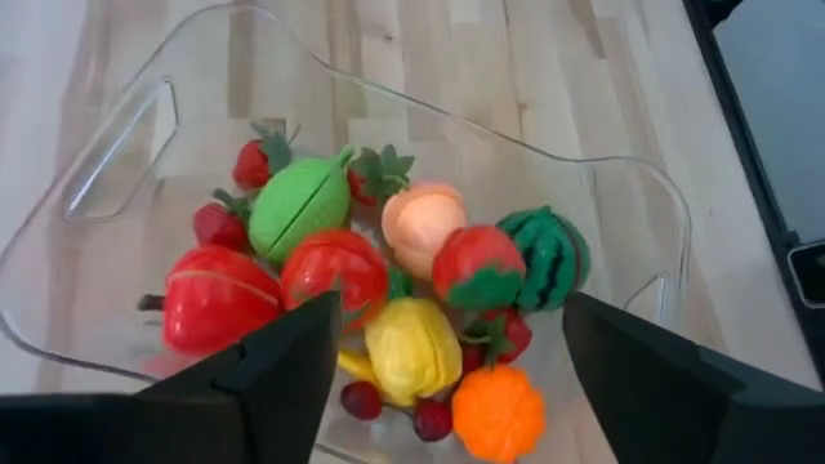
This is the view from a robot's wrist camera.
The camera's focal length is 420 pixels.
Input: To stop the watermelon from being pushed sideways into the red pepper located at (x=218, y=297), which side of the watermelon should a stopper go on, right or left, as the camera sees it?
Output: left
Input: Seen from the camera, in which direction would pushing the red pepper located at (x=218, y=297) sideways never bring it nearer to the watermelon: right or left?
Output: left
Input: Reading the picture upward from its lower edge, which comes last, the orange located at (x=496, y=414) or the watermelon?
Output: the watermelon
